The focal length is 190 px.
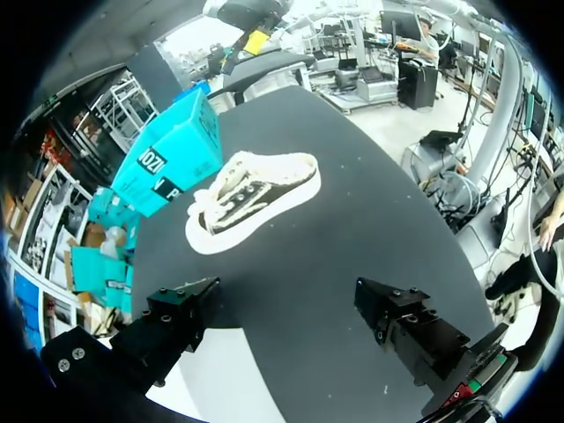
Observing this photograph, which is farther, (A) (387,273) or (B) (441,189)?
(B) (441,189)

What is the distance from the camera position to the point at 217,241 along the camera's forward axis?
28.9 cm

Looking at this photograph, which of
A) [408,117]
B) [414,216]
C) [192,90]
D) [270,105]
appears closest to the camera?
[414,216]

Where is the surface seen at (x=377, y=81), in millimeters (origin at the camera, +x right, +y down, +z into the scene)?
(945, -1438, 1412)

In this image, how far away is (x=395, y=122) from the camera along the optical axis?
1457 mm

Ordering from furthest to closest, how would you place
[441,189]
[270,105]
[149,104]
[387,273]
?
[149,104]
[441,189]
[270,105]
[387,273]

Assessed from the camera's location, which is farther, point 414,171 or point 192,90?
point 192,90

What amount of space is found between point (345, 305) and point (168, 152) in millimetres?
447

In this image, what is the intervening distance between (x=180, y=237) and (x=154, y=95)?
1.741 meters

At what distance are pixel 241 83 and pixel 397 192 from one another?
125.8 centimetres

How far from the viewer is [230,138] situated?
20.05 inches

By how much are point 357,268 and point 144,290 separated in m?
0.445

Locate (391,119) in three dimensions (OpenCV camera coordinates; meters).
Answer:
(1.046, -0.991, 1.484)

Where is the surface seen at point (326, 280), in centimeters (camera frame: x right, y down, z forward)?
(5.3, 8.8, 24.3)

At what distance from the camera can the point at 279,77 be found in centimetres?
234.5

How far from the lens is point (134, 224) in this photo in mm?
1377

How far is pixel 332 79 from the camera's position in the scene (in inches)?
89.22

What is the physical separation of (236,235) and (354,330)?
0.757 ft

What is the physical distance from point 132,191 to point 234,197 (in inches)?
13.74

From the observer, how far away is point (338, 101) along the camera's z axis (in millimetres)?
1694

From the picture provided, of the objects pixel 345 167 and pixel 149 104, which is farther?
pixel 149 104

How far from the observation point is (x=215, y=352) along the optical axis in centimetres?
21.6

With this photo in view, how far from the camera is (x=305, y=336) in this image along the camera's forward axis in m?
0.210
